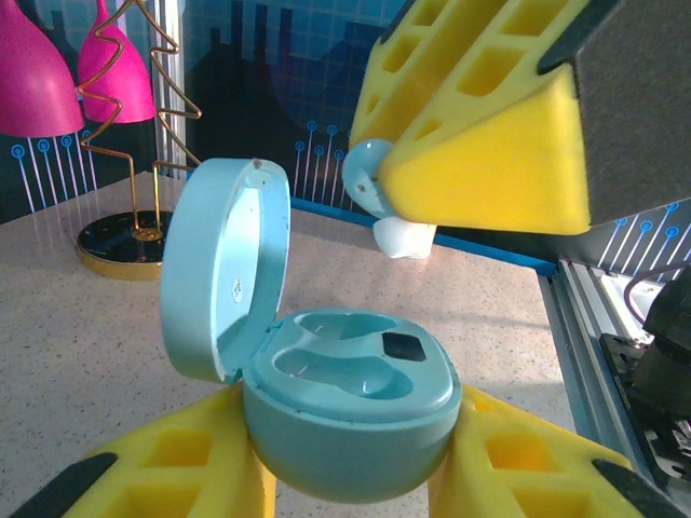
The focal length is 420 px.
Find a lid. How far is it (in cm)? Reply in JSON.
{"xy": [243, 280], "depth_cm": 10.0}
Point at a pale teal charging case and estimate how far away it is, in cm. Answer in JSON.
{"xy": [341, 448], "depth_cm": 5.9}
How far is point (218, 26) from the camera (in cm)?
69.6
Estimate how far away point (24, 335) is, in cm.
37.8
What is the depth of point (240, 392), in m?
0.079
